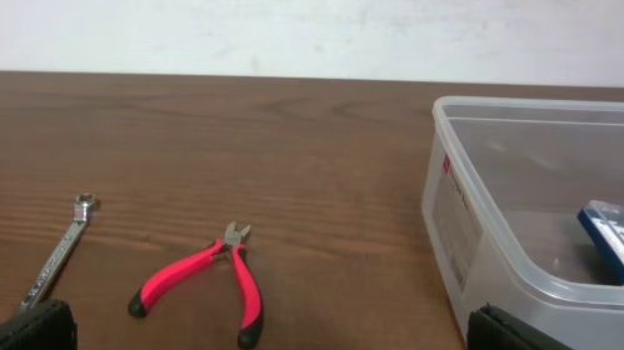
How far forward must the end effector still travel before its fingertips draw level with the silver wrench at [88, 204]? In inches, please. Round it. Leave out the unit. 9
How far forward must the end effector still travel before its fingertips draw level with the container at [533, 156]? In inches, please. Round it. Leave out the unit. 9
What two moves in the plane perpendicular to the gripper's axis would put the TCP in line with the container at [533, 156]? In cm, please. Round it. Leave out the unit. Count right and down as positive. +21, +5
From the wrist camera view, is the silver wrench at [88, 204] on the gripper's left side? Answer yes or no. Yes
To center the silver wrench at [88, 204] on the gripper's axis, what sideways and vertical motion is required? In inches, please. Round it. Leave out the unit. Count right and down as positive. -6, +4
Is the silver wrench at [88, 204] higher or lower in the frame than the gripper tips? Higher
